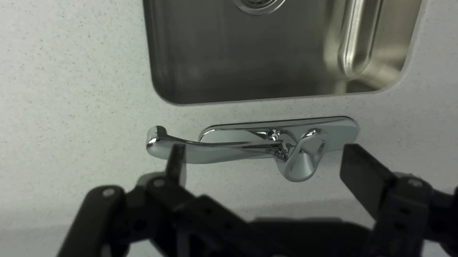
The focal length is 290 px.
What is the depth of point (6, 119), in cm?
40.9
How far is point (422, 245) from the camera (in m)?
0.078
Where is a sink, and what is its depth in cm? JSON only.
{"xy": [275, 60], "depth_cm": 55.1}
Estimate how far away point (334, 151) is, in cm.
49.0
